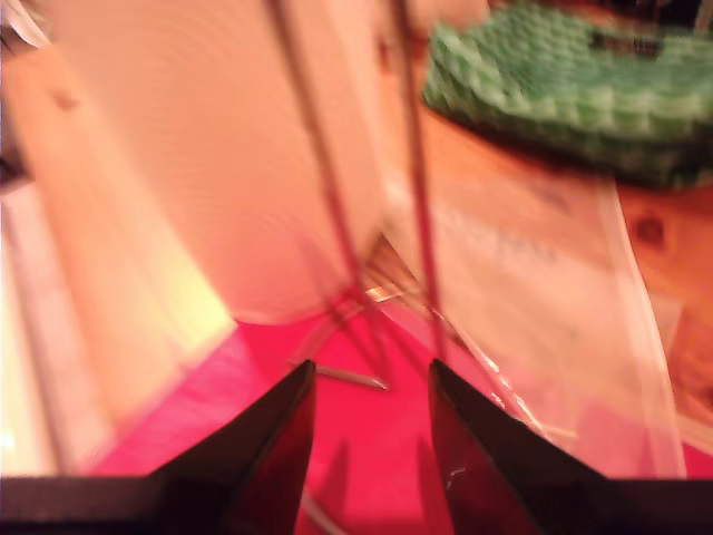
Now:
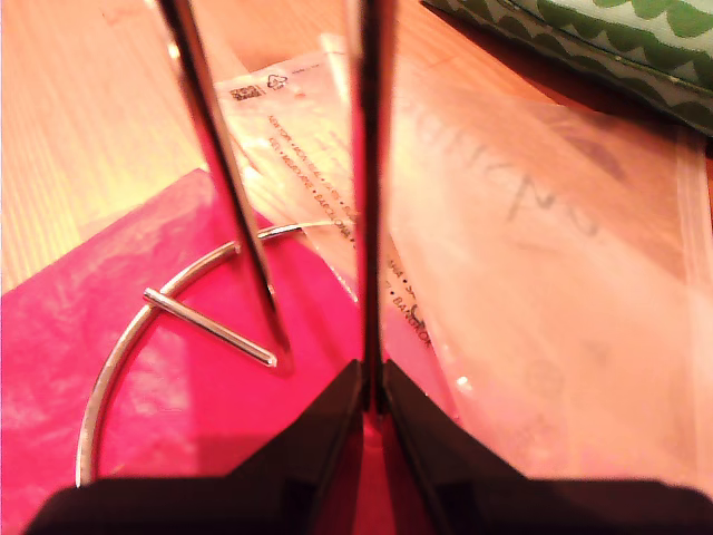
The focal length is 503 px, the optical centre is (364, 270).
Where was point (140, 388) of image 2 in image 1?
hidden
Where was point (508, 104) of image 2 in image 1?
[489, 173]
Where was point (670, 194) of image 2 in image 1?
[601, 218]
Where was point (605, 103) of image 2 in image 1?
[556, 161]
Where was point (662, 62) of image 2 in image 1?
[579, 137]
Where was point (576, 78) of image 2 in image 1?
[535, 146]
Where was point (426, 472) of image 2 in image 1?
on the gripper
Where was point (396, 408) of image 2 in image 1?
on the gripper
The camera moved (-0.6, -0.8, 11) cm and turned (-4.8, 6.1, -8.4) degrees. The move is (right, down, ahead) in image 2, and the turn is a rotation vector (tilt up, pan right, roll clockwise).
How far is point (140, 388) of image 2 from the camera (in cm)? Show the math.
Same point in image 1: hidden, so can't triangulate
Estimated depth: about 14.8 cm
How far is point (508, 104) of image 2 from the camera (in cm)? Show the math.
Same point in image 1: (489, 173)
Lens distortion: small
With the camera's turn undone = (489, 173) rotated by (4.8, -6.1, 8.4) degrees = (451, 147)
Parallax in x = 451 - 508 = -57 px
Pixels from centre = 451 - 364 = 87 px
Depth = (focal length * move right - pixels from centre * move ahead) / parallax = (503 * (-0.6) - 87 * 11) / (-57) = (-301.8 - 957) / (-57) = -1258.8 / (-57) = 22.1 cm
